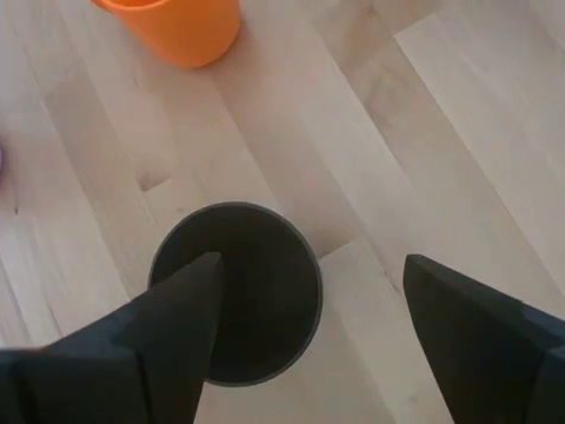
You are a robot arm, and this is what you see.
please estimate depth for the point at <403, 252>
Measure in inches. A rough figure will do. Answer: The camera is 11 inches from the point at <403, 252>.
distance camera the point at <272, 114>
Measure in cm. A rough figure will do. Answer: About 30 centimetres from the camera.
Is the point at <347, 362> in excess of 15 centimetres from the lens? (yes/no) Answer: Yes.
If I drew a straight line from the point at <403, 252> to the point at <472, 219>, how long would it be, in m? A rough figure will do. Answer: I'd say 0.05 metres.
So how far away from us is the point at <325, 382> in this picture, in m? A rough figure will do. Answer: It's about 0.26 metres away.
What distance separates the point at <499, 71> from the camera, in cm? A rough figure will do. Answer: Its depth is about 27 centimetres.
